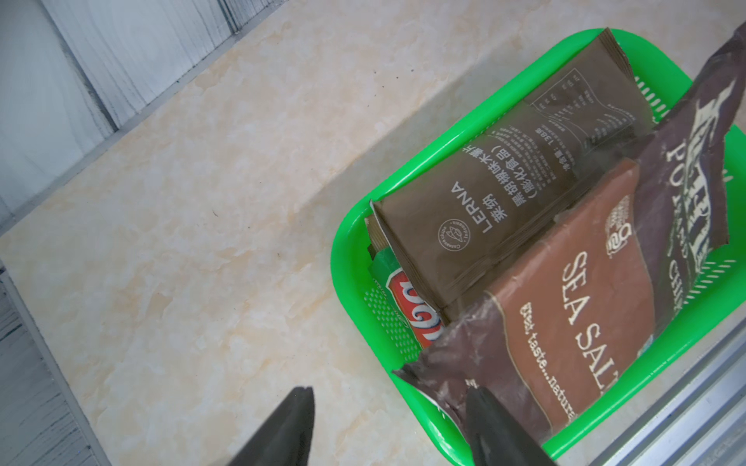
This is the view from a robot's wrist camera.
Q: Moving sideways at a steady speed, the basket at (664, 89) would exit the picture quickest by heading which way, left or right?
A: Right.
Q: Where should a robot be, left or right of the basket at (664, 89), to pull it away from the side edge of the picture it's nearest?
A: Left.
